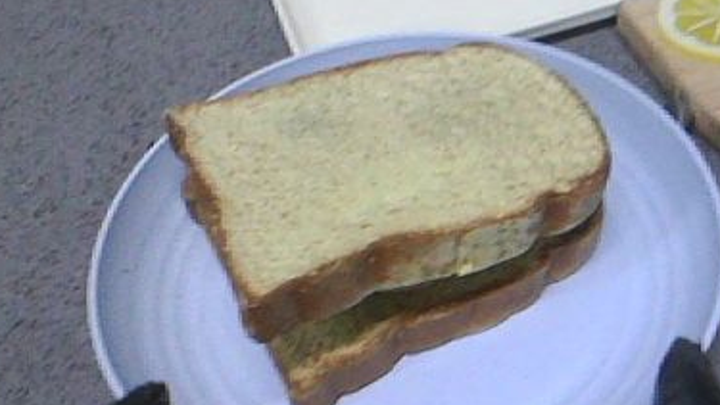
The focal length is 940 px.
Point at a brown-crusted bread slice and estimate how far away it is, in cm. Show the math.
Location: (348, 183)
Edges: (206, 228), (585, 104)
Apparent span = √((585 - 206)² + (228 - 104)²) = 399 px
True span ≈ 14.1 cm
Distance from the camera = focal length × true span / apparent span = 940 × 14.1 / 399 = 33.2 cm
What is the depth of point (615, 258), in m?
0.35
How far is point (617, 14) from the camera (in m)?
0.43
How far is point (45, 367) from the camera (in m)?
0.35
